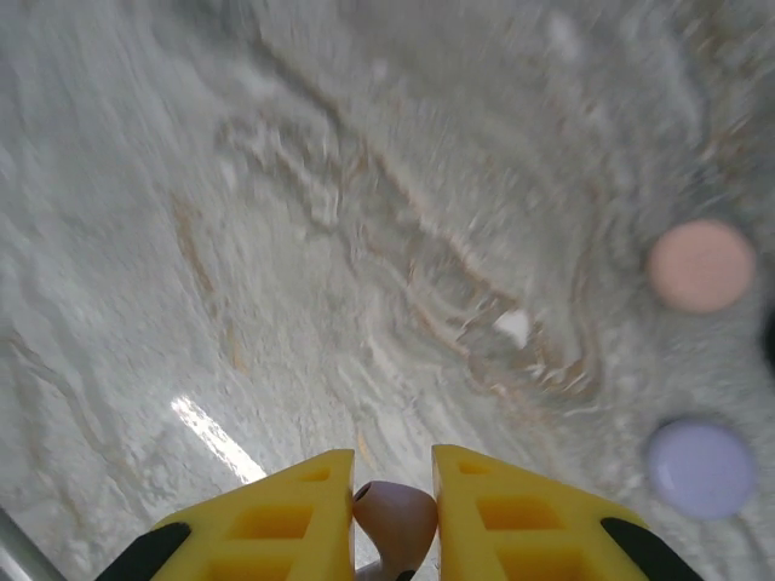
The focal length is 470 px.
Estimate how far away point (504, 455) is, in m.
0.27
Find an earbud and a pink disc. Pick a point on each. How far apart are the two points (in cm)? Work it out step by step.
Earbud: pixel (394, 513), depth ≈ 8.6 cm
Pink disc: pixel (700, 263), depth ≈ 24.6 cm
Gap in the image plane ≈ 17.2 cm
Depth gap = 24.6 - 8.6 = 16.0 cm
Distance = √(gap in the image plane² + depth gap²) = √(17.2² + 16.0²) = 23.5 cm
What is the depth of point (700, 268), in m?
0.25
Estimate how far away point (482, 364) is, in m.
0.27
